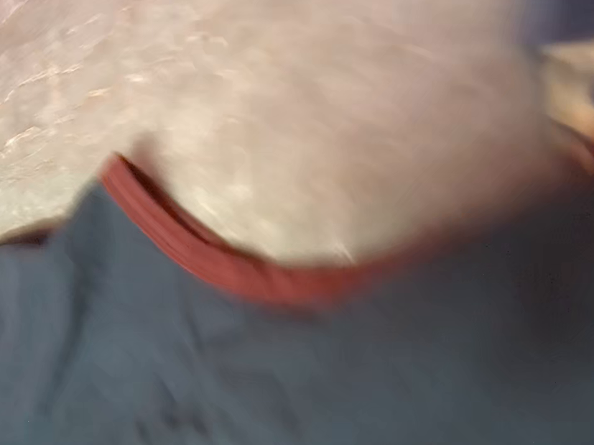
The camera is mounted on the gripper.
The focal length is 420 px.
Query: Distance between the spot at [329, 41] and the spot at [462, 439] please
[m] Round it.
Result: around 0.18 m
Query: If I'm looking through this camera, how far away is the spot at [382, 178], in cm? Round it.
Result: around 21 cm
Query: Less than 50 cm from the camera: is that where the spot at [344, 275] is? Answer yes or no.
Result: yes
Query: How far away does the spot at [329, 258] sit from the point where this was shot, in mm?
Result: around 210 mm
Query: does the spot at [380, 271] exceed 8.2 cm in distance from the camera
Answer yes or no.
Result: yes
